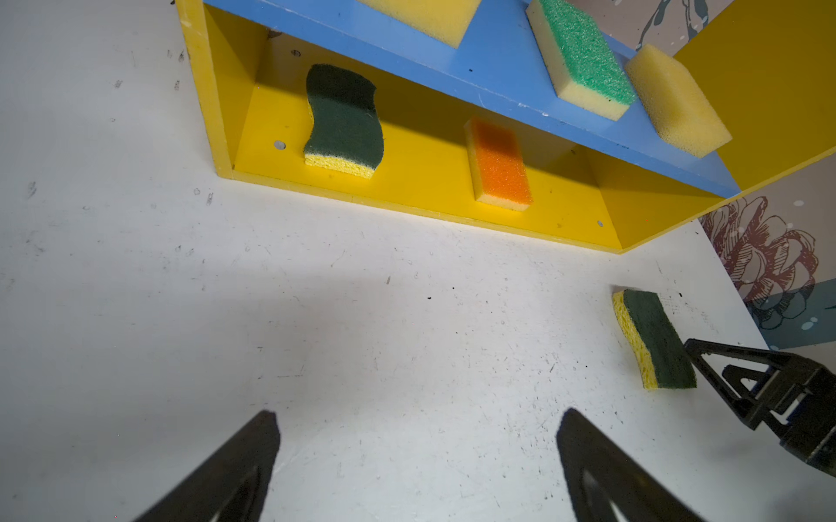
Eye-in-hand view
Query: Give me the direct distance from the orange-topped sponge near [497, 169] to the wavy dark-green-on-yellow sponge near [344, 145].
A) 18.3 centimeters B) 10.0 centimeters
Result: A
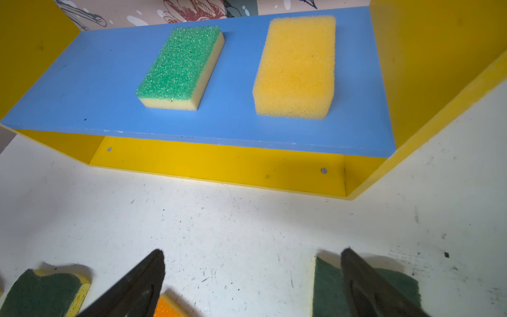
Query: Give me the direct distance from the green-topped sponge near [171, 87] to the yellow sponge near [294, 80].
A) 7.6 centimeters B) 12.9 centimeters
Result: B
